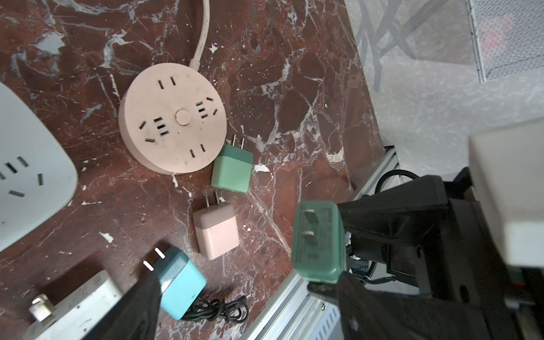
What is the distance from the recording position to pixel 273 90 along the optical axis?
1.116 feet

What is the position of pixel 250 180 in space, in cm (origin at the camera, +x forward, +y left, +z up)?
(30.3, 3.0, -1.3)

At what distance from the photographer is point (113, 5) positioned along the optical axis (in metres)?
0.20

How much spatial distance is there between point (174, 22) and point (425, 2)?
52.2 centimetres

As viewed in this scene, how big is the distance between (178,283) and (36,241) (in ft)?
0.37

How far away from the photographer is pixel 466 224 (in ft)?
0.42

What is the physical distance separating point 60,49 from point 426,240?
0.31 metres

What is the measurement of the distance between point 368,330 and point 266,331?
0.27 m

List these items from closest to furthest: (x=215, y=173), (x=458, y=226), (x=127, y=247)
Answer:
1. (x=458, y=226)
2. (x=127, y=247)
3. (x=215, y=173)

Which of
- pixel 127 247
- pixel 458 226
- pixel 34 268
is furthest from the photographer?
pixel 127 247

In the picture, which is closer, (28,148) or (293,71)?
(28,148)

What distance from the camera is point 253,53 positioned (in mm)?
315

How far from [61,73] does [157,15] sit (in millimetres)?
111

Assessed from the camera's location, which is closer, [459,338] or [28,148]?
[459,338]

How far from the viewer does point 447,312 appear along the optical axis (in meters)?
0.11

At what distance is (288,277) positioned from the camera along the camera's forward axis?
341 mm

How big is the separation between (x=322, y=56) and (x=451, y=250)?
39.2 cm

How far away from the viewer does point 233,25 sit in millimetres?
293

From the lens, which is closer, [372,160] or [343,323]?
[343,323]

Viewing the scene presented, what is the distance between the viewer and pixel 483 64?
40.0cm

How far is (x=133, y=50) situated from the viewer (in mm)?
206

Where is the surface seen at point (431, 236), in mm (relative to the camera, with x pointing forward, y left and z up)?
(164, -106, -41)

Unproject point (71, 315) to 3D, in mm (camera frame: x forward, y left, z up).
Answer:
(148, 139, -94)
